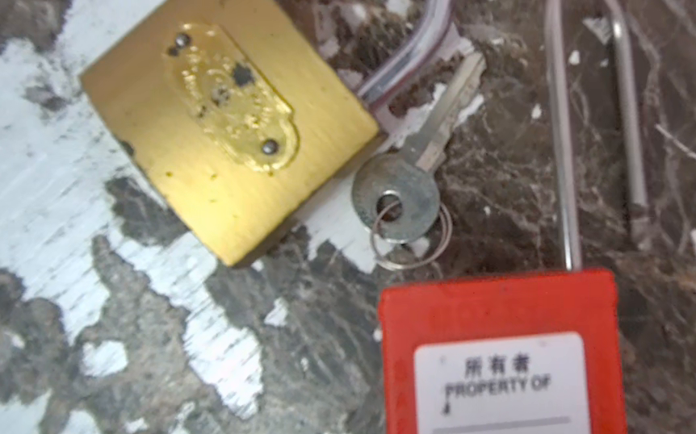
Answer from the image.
Input: Any open red padlock in view?
Output: Yes.
Input: Need depth of the brass padlock @ (228, 109) from the camera. (Unit: m) Tell me briefly.
Output: 0.113 metres, roughly.
Input: Please tell me the depth of the spot at pixel (545, 141) as seen from the camera. (Unit: m) Tell me briefly.
Output: 0.114 metres.
Input: Where along the depth axis is the spot at pixel (104, 206), counting from the camera? (Unit: m) Tell me briefly.
Output: I'd estimate 0.139 metres.
